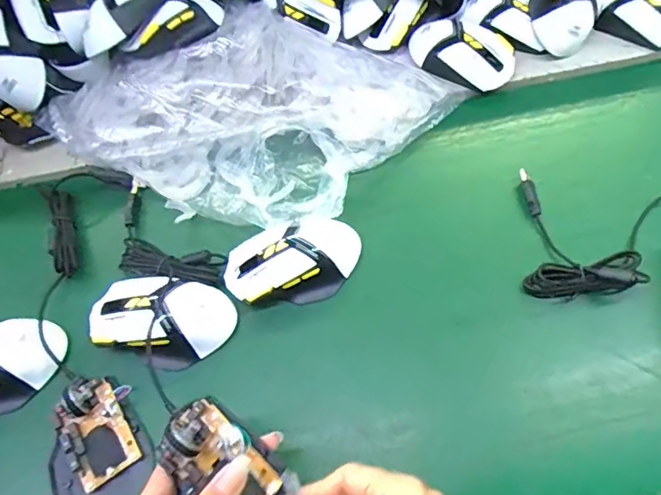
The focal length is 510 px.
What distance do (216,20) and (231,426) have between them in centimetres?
42.5

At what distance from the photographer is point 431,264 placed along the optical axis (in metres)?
0.467

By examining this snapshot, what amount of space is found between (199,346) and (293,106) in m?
0.252

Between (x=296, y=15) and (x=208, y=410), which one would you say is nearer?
(x=208, y=410)

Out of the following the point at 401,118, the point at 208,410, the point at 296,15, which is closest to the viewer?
the point at 208,410

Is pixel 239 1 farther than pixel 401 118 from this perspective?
Yes

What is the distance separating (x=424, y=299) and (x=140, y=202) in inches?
11.65

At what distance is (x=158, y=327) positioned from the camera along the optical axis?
16.44 inches

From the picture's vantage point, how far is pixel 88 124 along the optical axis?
535mm

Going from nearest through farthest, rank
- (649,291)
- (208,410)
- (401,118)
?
1. (208,410)
2. (649,291)
3. (401,118)

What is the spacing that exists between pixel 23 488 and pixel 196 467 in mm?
171

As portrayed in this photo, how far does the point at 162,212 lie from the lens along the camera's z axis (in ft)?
1.709

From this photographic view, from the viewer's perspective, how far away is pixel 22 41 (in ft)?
1.741

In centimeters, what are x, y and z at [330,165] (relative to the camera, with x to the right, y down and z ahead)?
(0.0, -7.8, 48.7)

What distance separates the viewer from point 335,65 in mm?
527

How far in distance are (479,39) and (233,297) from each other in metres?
0.366

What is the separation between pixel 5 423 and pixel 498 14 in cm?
61.2

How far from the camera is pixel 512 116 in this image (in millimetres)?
522

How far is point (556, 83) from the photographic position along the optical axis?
1.784 feet

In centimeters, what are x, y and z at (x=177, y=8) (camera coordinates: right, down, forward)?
(-16.1, -25.3, 53.9)

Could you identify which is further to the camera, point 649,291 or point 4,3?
point 4,3

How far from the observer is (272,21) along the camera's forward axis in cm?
54.0

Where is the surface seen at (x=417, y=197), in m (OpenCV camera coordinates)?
(0.084, -0.048, 0.485)
